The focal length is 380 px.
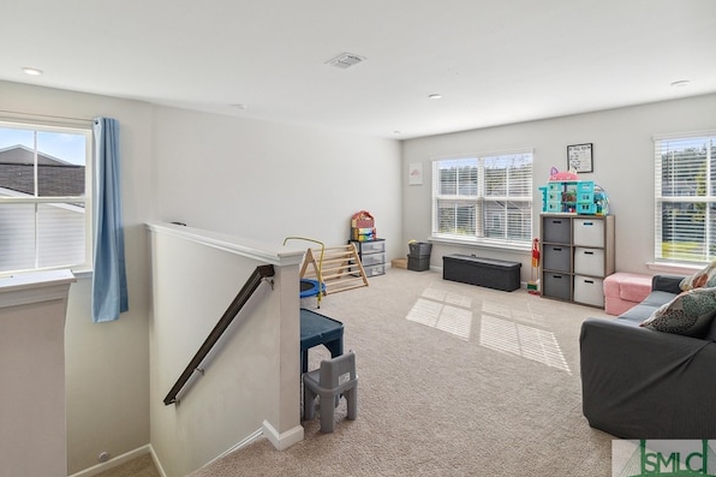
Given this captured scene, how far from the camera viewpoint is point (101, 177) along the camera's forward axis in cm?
377

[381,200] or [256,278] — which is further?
[381,200]

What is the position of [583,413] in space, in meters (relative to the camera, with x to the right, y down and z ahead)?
(1.38, 1.07, 2.35)

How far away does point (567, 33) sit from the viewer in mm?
2581

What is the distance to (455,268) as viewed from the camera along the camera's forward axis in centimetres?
617

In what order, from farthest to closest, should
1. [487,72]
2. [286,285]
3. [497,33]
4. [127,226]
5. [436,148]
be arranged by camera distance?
[436,148]
[127,226]
[487,72]
[497,33]
[286,285]

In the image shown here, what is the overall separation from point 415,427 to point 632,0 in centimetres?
279

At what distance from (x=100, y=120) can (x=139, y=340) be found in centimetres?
239

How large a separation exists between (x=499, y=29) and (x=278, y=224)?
397cm

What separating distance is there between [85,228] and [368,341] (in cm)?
319

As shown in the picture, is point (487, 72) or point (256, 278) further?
point (487, 72)

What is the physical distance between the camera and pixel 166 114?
14.6 feet

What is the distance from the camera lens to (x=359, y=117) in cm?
521

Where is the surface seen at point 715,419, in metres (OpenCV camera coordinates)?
(1.68, 0.85, 1.81)

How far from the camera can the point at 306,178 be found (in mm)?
5953

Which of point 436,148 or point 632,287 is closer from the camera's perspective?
point 632,287

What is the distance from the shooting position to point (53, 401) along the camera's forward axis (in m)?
1.47

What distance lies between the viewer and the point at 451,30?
2.52 meters

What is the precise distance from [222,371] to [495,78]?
344cm

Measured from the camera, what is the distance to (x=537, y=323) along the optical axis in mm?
4174

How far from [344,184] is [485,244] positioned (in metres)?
2.57

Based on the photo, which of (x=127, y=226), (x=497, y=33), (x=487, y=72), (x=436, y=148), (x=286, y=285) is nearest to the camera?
(x=286, y=285)

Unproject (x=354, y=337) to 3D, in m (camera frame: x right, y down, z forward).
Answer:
(-0.03, 1.00, 3.83)
